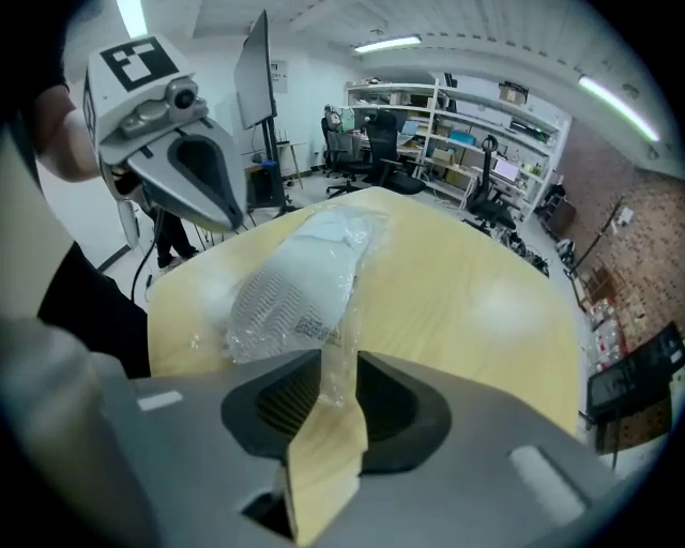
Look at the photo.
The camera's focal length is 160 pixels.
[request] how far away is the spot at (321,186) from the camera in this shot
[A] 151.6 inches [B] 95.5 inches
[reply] [B]
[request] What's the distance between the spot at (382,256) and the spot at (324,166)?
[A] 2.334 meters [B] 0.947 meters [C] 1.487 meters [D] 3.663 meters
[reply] [D]
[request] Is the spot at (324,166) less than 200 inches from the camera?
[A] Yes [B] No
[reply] [A]
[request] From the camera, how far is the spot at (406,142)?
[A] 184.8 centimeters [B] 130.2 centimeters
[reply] [A]
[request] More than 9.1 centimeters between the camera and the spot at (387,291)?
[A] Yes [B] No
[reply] [A]
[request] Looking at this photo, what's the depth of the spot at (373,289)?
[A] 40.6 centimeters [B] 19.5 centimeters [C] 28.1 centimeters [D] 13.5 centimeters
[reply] [B]
